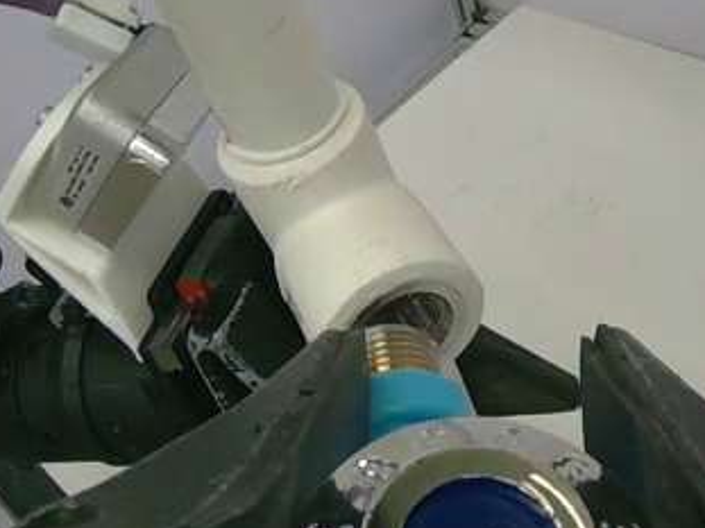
Tell me how far into the scene point (547,112) sits, measured from the camera.
=> 90.2 centimeters
How far from the camera would you say point (309,162) is?
=> 18.0 centimeters
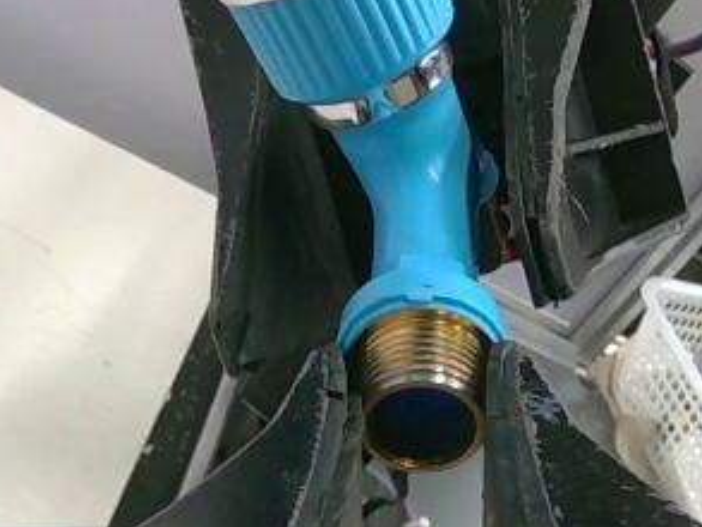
Tell me how far into the scene point (403,250) sits, measured from the camera.
=> 16.3 centimeters
How far from the camera would you say point (401,142) is?
=> 16.7 centimeters
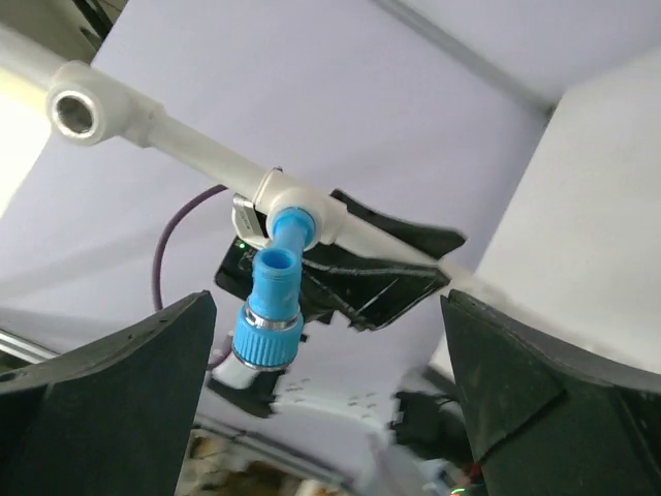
Tell me how far into the scene point (237,113) sits, measured from the camera.
=> 86.3 centimeters
How far from the camera would you say point (314,198) is?
=> 27.6 centimeters
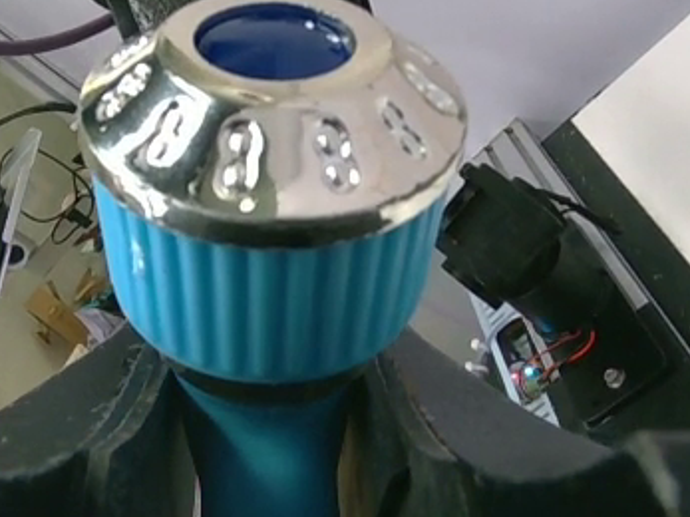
Tell me how far into the scene point (541,170) sits, measured from the camera.
=> 76.1 centimeters
How far from the camera would you say point (112,358) is?
=> 9.7 centimeters
